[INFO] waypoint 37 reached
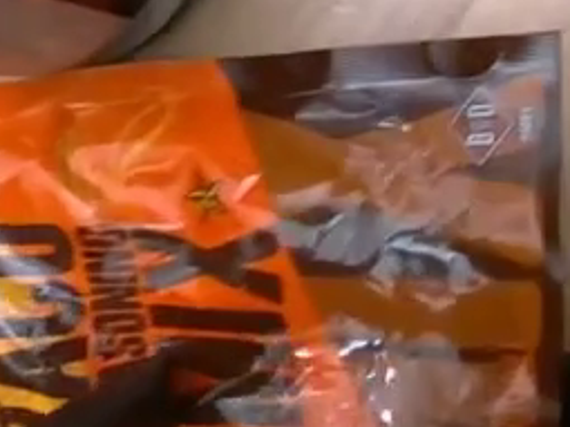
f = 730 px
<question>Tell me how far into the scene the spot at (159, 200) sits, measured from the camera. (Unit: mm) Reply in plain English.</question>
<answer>Somewhere near 98 mm.</answer>
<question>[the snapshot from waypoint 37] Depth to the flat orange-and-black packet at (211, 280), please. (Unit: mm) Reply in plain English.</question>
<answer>About 98 mm from the camera.</answer>
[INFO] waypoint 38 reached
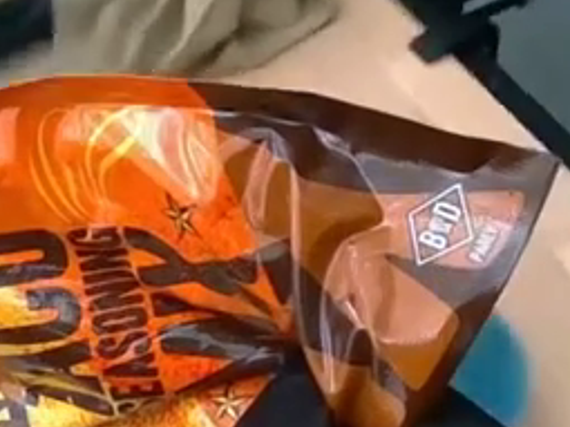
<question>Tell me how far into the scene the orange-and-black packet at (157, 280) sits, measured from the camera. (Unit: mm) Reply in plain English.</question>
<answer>Estimated at 99 mm.</answer>
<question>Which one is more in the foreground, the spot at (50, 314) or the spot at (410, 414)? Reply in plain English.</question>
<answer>The spot at (410, 414).</answer>
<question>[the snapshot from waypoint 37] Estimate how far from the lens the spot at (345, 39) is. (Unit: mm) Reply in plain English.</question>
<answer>It's roughly 109 mm from the lens.</answer>
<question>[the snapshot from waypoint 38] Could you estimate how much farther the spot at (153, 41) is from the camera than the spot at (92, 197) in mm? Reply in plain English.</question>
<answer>By about 457 mm.</answer>
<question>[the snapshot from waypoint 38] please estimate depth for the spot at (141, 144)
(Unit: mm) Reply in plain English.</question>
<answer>About 92 mm from the camera.</answer>
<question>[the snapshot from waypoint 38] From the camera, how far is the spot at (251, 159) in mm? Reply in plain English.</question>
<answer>90 mm or so.</answer>
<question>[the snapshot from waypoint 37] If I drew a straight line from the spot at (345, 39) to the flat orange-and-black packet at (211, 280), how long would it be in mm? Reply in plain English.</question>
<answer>41 mm or so.</answer>
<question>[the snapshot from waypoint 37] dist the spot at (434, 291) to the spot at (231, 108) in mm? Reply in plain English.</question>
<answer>Estimated: 35 mm.</answer>
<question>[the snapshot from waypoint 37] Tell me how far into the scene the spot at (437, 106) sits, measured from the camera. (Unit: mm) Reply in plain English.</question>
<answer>Roughly 90 mm from the viewpoint.</answer>
